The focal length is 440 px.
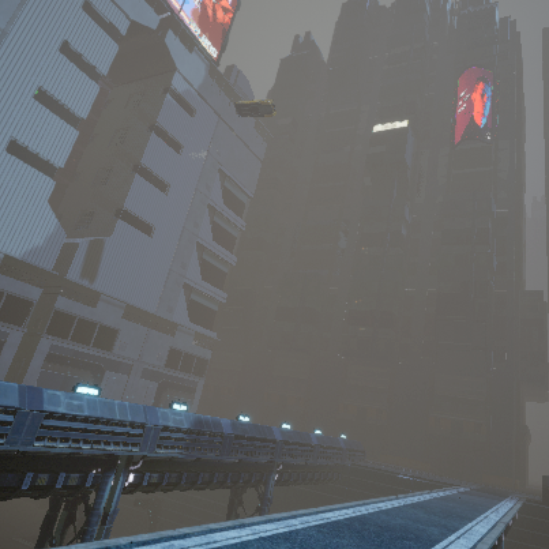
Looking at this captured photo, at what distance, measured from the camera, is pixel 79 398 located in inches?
760

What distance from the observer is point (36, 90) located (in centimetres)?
4340

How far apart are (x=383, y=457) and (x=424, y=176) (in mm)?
41357

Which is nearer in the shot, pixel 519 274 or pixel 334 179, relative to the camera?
pixel 519 274

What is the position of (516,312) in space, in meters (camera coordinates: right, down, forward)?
(32.02, 5.01, 54.18)

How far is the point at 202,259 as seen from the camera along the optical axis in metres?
63.1

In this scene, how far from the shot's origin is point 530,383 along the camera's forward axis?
169 feet

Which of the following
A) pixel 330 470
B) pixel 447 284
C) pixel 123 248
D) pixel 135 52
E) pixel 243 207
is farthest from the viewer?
pixel 243 207

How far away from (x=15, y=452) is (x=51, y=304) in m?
31.3

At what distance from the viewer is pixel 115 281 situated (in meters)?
50.8

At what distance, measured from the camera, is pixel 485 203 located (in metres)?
55.3

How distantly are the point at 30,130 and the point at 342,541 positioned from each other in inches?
1779

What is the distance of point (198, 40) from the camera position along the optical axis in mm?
60524

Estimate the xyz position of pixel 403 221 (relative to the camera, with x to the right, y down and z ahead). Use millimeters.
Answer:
(19252, -7918, 62210)

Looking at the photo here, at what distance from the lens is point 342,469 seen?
4096cm

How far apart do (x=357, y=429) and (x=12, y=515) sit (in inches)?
1597

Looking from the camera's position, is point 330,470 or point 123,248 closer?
point 330,470

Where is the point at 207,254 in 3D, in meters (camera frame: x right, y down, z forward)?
(-9.20, -3.07, 64.02)

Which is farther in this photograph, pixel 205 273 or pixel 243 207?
pixel 243 207

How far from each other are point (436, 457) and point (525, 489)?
33.3ft

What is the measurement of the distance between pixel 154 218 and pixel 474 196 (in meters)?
41.9

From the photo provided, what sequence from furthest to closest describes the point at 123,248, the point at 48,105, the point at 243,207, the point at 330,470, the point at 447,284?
the point at 243,207, the point at 447,284, the point at 123,248, the point at 48,105, the point at 330,470

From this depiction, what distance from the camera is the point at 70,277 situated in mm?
46502
